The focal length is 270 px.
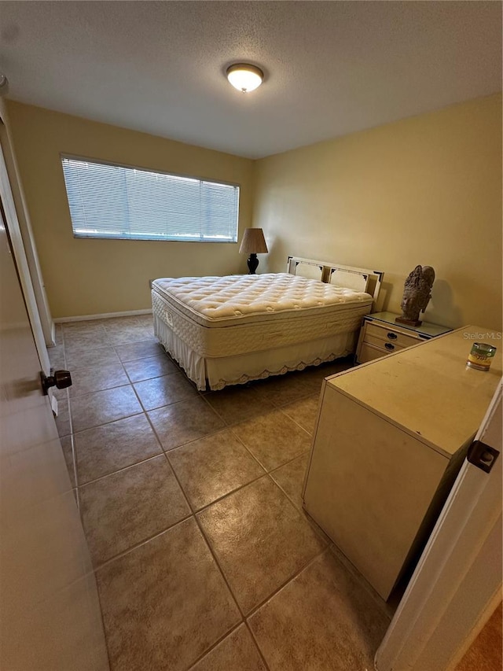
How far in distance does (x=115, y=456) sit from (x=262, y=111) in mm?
3217

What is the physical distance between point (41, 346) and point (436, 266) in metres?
3.49

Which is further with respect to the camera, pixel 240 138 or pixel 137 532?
pixel 240 138

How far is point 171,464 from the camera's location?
5.21 ft

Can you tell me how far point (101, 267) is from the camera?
12.0ft

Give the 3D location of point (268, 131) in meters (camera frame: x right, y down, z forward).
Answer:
(0.20, -2.38, 3.14)

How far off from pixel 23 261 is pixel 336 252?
3275 mm

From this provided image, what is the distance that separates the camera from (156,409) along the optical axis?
2.04 m

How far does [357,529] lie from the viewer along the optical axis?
1.09m

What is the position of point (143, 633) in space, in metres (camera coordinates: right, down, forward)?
(-0.37, 1.03, 0.93)

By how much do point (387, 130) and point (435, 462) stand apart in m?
3.19

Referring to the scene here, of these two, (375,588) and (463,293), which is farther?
(463,293)

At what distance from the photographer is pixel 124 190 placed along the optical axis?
11.7 feet

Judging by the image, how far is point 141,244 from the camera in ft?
12.6

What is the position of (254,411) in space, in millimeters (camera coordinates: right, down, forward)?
(21, 589, 2094)

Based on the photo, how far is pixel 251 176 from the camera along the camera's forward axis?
177 inches

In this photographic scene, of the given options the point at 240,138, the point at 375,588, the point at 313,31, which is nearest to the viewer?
the point at 375,588

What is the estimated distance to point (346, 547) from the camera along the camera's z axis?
1165 millimetres

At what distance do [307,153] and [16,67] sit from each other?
298 centimetres

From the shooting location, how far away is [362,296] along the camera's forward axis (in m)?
2.80

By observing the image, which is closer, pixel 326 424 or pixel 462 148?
pixel 326 424

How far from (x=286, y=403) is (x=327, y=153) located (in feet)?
10.1

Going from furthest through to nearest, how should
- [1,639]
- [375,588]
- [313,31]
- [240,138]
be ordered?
[240,138] > [313,31] > [375,588] > [1,639]
